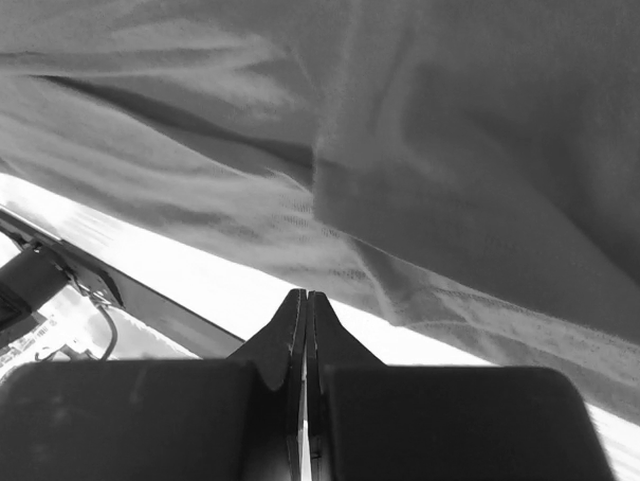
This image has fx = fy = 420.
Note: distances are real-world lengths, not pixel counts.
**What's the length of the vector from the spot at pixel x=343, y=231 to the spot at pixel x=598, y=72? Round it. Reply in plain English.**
Measured point to point, the spot at pixel x=343, y=231 and the spot at pixel x=598, y=72 are 4 in apart.

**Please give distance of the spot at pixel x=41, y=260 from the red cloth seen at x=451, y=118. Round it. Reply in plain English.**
From the spot at pixel x=41, y=260 to the red cloth seen at x=451, y=118 it is 20 in.

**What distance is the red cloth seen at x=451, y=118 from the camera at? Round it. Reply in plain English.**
The red cloth seen at x=451, y=118 appears at a camera distance of 5 in.

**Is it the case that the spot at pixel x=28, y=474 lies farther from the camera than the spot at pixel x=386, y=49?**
no

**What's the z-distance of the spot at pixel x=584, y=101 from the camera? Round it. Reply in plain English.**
The camera sees the spot at pixel x=584, y=101 at a depth of 4 in.

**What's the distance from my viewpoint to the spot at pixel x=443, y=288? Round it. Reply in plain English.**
The spot at pixel x=443, y=288 is at a depth of 7 in.

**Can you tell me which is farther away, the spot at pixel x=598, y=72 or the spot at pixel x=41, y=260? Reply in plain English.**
Given the spot at pixel x=598, y=72 and the spot at pixel x=41, y=260, the farther one from the lens is the spot at pixel x=41, y=260.

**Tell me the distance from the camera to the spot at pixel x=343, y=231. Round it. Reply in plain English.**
The picture puts the spot at pixel x=343, y=231 at a depth of 6 in.

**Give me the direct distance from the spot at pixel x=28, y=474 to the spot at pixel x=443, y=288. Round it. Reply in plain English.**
The spot at pixel x=28, y=474 and the spot at pixel x=443, y=288 sit about 6 in from each other.

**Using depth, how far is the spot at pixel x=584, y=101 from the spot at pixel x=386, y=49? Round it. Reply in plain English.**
The spot at pixel x=584, y=101 and the spot at pixel x=386, y=49 sit about 2 in from each other.

